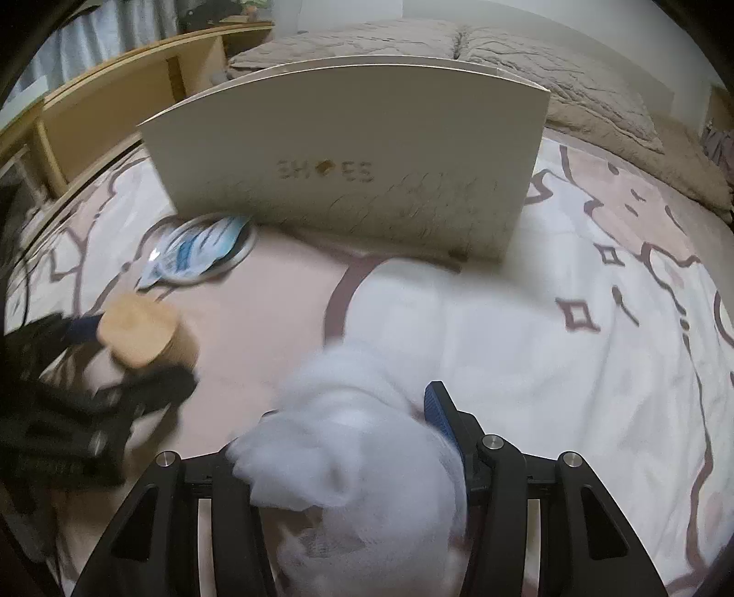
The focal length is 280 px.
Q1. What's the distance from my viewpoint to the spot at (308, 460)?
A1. 71 millimeters from the camera.

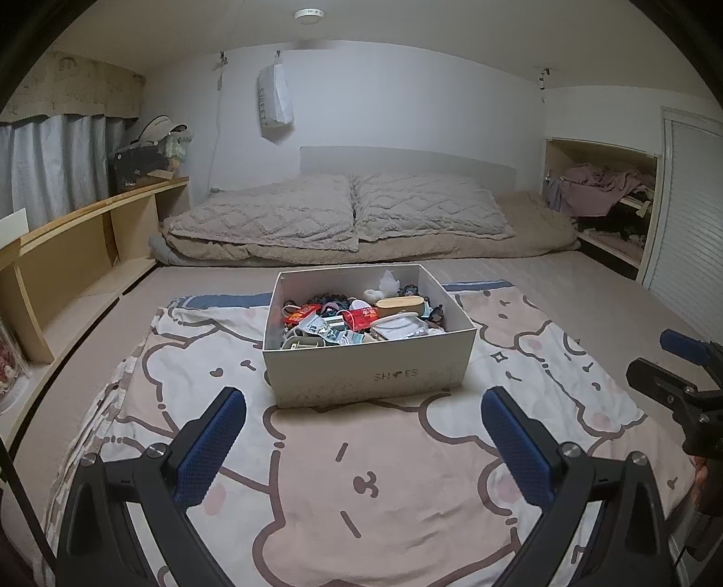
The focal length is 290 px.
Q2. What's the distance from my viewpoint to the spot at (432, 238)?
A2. 1034 millimeters from the camera.

